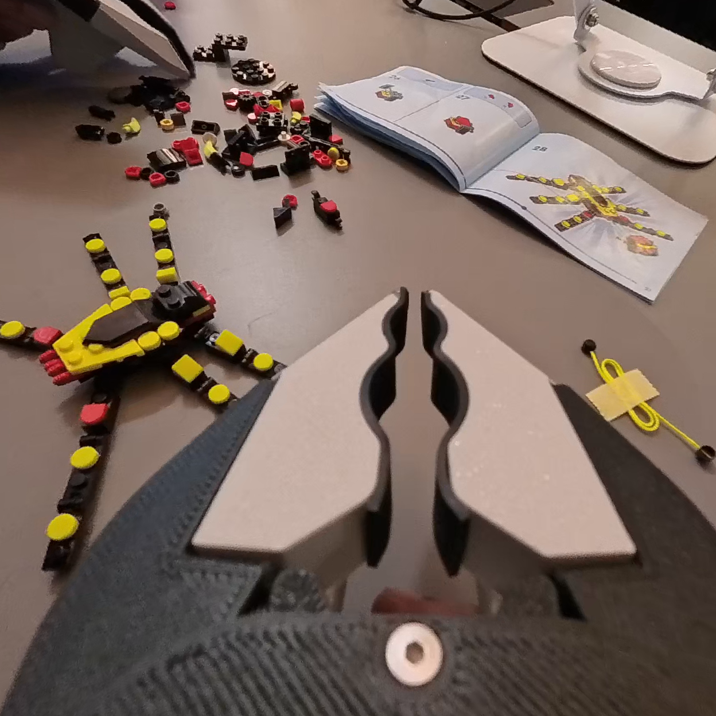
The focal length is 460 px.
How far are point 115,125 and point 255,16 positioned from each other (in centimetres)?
19.5

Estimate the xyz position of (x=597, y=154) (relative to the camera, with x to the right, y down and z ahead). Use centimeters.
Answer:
(16.9, -14.4, 29.8)

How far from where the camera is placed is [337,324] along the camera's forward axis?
22.7 centimetres

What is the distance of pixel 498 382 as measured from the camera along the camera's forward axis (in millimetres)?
92

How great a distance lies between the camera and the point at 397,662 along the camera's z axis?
0.171ft

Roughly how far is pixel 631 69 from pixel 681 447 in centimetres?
35.3

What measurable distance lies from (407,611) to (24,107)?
14.68 inches

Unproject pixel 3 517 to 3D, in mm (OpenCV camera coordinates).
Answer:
(-120, 54, 180)

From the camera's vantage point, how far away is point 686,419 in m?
0.197

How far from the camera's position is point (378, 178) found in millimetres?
291

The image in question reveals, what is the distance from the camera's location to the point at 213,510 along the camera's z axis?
74 millimetres

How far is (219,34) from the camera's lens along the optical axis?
1.176 ft

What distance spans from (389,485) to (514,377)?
1.41 inches

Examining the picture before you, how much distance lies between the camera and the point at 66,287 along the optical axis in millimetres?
237

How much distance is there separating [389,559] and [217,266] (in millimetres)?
164

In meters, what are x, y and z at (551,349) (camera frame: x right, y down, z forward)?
(0.097, -0.004, 0.219)

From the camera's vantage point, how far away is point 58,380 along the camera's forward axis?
0.625 feet

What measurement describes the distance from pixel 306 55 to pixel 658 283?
1.070ft
